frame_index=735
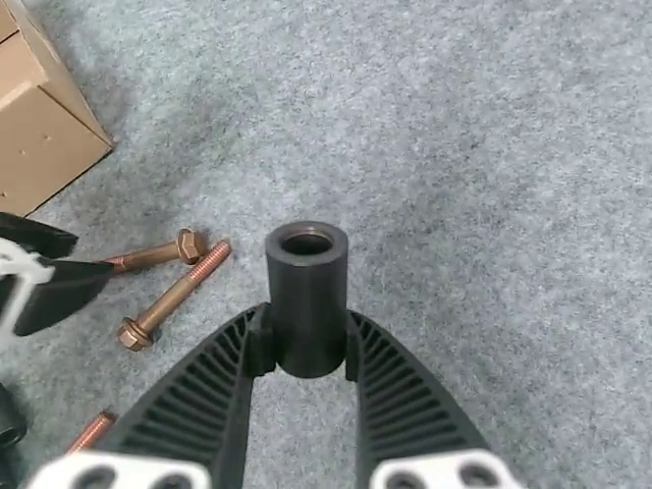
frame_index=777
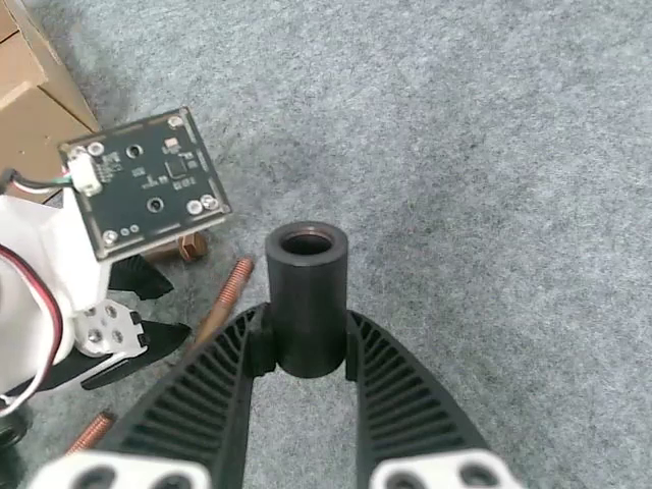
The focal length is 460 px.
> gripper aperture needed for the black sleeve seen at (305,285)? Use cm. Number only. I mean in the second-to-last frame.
1.9
